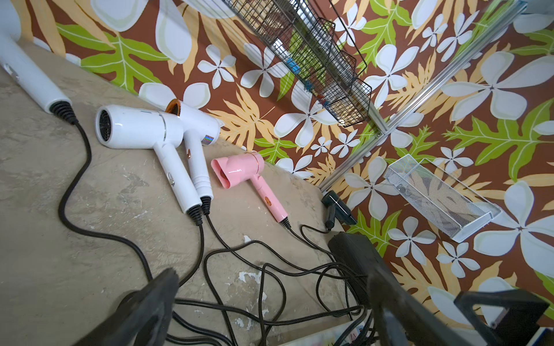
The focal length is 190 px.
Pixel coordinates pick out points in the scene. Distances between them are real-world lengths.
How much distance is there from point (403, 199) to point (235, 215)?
0.687 metres

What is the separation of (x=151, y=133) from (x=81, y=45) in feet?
0.921

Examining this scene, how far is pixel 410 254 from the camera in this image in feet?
2.285

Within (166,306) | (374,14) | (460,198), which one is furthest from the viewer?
(460,198)

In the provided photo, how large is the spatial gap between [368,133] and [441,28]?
39.7 cm

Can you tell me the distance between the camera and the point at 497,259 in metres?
0.545

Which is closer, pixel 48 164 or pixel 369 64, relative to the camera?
pixel 48 164

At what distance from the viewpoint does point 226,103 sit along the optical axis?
1.932ft

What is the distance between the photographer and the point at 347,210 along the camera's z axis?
0.824 m

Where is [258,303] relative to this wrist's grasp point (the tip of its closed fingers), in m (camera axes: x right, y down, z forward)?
(-0.027, 0.156, 0.225)

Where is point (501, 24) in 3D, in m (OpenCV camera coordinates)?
(0.804, -0.483, 0.687)

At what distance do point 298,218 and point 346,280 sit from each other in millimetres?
202

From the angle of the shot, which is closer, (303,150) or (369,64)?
(369,64)

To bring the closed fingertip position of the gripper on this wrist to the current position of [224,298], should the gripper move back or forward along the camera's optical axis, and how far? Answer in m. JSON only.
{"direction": "forward", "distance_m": 0.192}

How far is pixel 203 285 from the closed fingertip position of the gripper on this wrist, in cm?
23.6

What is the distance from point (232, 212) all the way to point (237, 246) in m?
0.075

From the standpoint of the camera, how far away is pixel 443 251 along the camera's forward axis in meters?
0.634

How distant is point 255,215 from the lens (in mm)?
469

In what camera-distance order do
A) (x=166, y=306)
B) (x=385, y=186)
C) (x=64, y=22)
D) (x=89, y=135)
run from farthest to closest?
(x=385, y=186) → (x=64, y=22) → (x=89, y=135) → (x=166, y=306)

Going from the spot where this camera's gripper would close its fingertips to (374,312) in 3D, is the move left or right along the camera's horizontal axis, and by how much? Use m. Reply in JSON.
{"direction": "right", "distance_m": 0.047}

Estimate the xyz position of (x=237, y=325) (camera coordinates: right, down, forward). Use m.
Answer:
(-0.054, 0.207, 0.275)

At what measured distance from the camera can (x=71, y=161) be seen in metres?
0.267

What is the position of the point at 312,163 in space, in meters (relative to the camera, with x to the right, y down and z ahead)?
(0.170, -0.029, 0.898)

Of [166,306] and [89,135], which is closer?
[166,306]

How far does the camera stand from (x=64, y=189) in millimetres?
241

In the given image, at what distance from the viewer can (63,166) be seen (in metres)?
0.256

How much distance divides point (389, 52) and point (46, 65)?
0.868 metres
